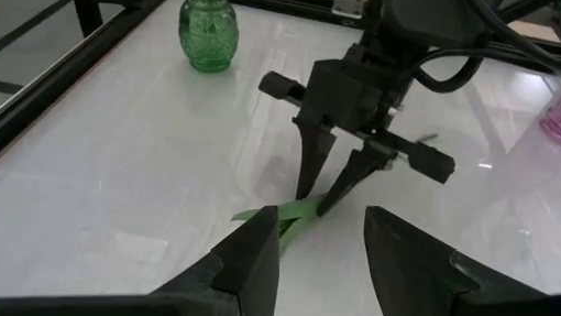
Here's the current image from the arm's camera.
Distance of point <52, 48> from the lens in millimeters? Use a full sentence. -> Seen from the camera, point <52, 48> lies at a depth of 1953 mm.
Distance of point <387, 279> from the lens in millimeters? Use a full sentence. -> Seen from the camera, point <387, 279> lies at a depth of 86 mm.
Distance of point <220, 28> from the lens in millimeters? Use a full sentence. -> Seen from the camera, point <220, 28> lies at a depth of 430 mm.
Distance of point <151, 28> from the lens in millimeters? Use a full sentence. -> Seen from the camera, point <151, 28> lies at a depth of 531 mm.
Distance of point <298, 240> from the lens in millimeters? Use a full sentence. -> Seen from the camera, point <298, 240> lies at a depth of 312 mm.
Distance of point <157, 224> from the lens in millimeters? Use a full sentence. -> Seen from the camera, point <157, 224> lies at a depth of 310 mm.
